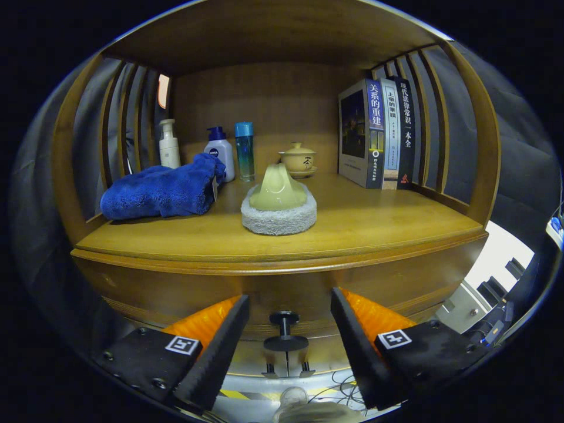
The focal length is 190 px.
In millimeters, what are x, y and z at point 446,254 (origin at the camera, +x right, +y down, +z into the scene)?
(163, 46, 134)

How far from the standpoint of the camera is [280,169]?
0.174 m

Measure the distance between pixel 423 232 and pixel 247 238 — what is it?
0.549ft

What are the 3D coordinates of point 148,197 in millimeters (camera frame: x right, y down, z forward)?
(-149, -19, 178)

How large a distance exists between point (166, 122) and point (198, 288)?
14.59 inches

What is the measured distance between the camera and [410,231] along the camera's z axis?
0.154 m

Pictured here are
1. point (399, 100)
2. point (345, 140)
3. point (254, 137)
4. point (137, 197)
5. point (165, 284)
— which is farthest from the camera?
point (254, 137)

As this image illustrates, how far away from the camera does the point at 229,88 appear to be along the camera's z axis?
0.348 m

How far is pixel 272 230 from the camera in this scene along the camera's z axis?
15.6cm

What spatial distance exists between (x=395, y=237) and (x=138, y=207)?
0.885 ft

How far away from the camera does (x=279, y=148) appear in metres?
0.421

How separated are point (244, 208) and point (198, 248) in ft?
0.188

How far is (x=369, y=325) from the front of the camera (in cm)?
8.2

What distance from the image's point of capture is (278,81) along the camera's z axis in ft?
1.140

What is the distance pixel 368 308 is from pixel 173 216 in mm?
226

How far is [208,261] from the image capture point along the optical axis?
0.134 metres

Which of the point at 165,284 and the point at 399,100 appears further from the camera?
the point at 399,100

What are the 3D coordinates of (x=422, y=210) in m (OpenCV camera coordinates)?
(0.183, -0.004, 0.202)

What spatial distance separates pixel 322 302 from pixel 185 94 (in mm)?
538

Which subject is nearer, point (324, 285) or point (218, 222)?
point (324, 285)

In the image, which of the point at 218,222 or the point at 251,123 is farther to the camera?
the point at 251,123

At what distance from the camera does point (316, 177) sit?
1.283ft

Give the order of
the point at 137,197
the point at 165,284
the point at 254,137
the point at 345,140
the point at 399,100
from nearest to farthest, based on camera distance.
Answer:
the point at 165,284, the point at 137,197, the point at 399,100, the point at 345,140, the point at 254,137
